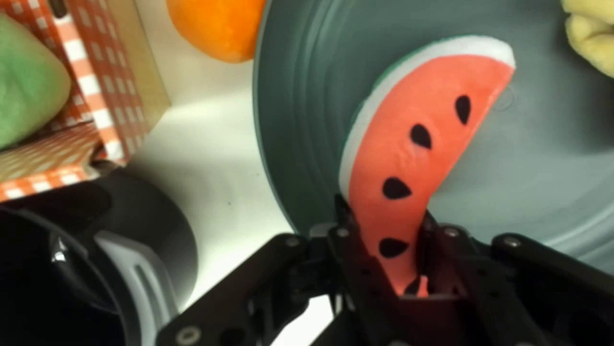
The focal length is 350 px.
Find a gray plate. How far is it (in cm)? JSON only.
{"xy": [537, 178], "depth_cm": 19.9}
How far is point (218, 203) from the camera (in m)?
0.22
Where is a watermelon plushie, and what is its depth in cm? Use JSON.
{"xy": [412, 139], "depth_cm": 13.4}
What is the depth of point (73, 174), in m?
0.11
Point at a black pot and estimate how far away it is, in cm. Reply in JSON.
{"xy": [158, 216], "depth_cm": 19.0}
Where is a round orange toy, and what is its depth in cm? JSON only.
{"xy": [218, 28], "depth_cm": 15.5}
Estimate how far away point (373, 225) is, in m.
0.14
